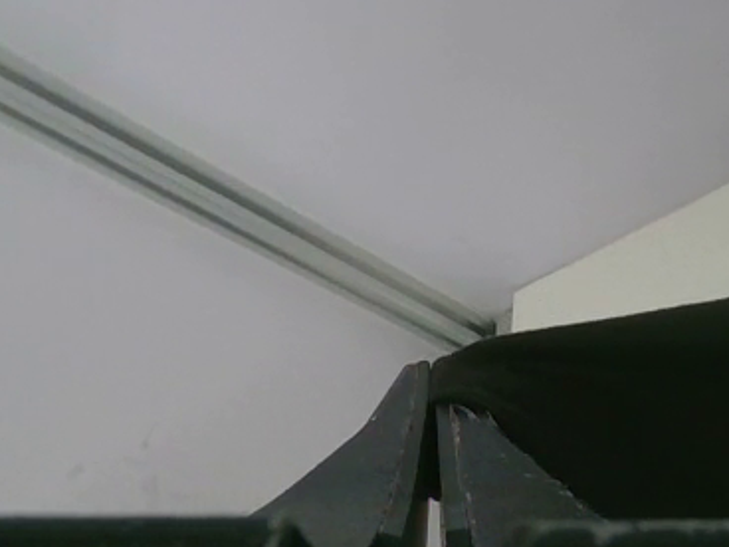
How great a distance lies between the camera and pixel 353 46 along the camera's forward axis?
45.9cm

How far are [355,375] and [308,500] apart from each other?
510 mm

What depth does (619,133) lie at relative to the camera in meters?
0.47

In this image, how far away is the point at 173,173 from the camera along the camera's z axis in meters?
0.55

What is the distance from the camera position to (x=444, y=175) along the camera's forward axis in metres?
0.53

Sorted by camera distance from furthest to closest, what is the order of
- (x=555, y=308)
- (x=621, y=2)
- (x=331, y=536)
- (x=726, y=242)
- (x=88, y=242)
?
1. (x=555, y=308)
2. (x=88, y=242)
3. (x=726, y=242)
4. (x=621, y=2)
5. (x=331, y=536)

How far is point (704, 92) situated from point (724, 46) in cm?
3.2

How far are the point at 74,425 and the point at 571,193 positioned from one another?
34.5cm

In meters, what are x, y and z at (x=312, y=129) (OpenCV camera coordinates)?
(-0.033, -0.094, 0.519)

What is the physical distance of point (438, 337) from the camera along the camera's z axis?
0.65 metres

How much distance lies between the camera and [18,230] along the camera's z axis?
1.615ft

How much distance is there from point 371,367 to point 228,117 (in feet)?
0.70

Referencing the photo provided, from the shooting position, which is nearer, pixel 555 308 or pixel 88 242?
pixel 88 242

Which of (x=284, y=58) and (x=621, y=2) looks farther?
(x=284, y=58)

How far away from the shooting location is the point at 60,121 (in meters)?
0.52

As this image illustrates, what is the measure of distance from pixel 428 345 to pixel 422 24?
0.948ft

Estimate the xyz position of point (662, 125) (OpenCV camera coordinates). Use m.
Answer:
(0.182, -0.090, 0.460)

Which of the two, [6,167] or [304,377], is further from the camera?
[304,377]

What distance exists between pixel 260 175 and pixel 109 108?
107 mm

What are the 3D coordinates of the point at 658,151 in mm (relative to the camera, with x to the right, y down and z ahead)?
(186, -77, 477)

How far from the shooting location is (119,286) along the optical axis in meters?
0.51

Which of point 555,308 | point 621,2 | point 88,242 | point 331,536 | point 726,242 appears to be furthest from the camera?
point 555,308

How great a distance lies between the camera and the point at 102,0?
0.46 metres
